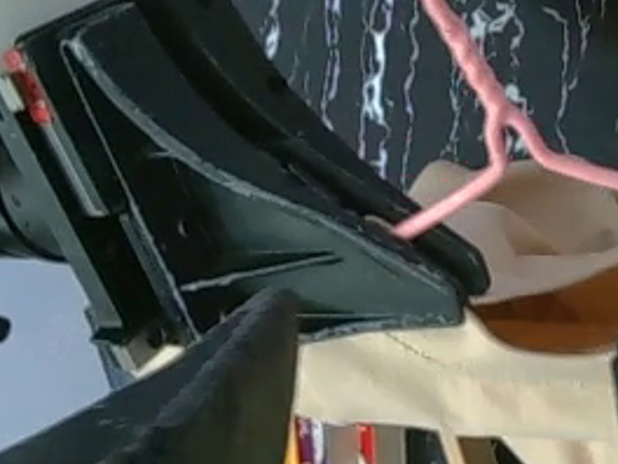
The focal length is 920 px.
The estimated depth of the surface at (321,373) from the camera is 0.311 m.
The estimated depth of the surface at (356,291) from the camera is 0.246 m.
The estimated depth of the surface at (26,59) from the camera is 0.239 m.
The estimated depth of the surface at (581,38) from the camera is 0.457 m.
The estimated depth of the surface at (104,165) from the camera is 0.251 m.
